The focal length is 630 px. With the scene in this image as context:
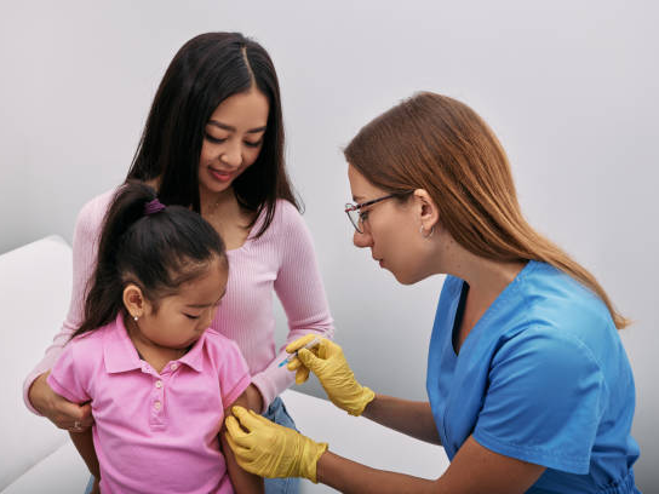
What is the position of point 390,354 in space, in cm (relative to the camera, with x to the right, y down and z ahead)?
(20, 34, 202)

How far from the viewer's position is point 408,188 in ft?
3.51

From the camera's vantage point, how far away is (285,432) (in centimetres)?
119

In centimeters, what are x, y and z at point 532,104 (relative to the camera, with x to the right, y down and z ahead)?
(55, -38, 169)

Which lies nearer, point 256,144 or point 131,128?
point 256,144

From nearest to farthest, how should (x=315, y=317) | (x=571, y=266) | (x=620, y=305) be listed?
(x=571, y=266) < (x=315, y=317) < (x=620, y=305)

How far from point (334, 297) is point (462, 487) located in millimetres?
1027

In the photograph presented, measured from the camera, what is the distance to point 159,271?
107 cm

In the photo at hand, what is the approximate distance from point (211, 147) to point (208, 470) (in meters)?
0.60

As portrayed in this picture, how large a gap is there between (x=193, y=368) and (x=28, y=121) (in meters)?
1.45

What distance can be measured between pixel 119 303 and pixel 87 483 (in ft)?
1.99

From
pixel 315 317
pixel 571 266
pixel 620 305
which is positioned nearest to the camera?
pixel 571 266

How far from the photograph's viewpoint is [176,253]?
1065 millimetres

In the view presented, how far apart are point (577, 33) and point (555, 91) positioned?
0.49 ft

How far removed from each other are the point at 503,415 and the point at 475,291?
27 centimetres

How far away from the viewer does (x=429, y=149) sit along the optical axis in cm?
106

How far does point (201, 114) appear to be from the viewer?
114cm

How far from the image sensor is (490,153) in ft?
3.56

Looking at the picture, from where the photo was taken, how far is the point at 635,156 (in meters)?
1.66

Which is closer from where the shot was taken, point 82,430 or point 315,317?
point 82,430

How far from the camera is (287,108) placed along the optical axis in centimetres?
190

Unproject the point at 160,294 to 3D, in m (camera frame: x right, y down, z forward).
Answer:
(-0.29, 0.08, 1.08)

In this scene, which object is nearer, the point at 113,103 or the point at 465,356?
the point at 465,356
